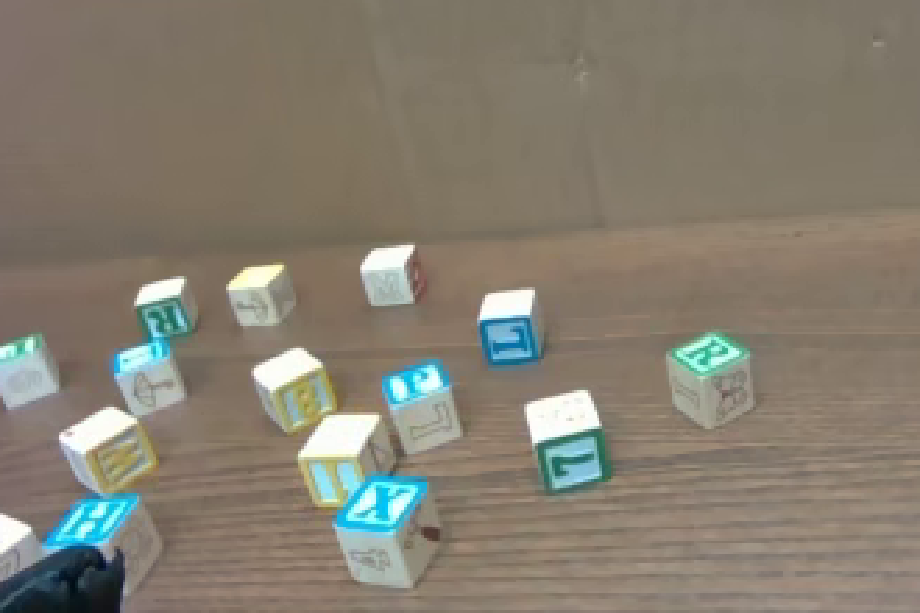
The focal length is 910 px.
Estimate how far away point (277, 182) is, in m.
0.713
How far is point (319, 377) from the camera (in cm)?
47.5
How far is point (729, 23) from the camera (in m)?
0.573
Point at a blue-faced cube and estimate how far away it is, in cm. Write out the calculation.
Pixel: (386, 525)
Endpoints: (371, 480), (410, 587)
Span in pixels = √((410 − 371)² + (587 − 480)²) = 114 px
Real span ≈ 4.5 cm
Distance = focal length × real span ÷ span in pixels = 910 × 4.5 ÷ 114 = 35.9 cm
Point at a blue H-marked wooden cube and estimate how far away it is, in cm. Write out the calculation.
Pixel: (508, 321)
Endpoints: (506, 294), (516, 363)
Span in pixels = √((516 − 506)² + (363 − 294)²) = 70 px
Real span ≈ 3.8 cm
Distance = focal length × real span ÷ span in pixels = 910 × 3.8 ÷ 70 = 49.4 cm
